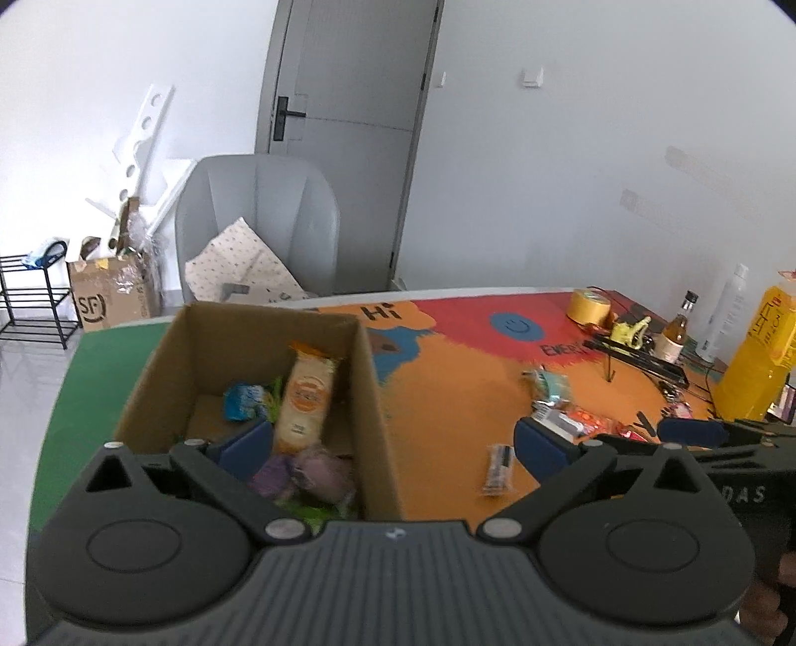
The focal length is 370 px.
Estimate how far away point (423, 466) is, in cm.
31.1
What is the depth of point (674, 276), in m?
0.778
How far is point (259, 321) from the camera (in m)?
0.296
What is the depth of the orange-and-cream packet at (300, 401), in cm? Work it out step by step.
Physical size ≈ 3.7 cm
Edge pixels: (283, 397), (329, 409)
Size in pixels = √((329 - 283)² + (409 - 397)²) = 48 px
Distance = focal length × physical size / size in pixels = 370 × 3.7 / 48 = 28.5 cm
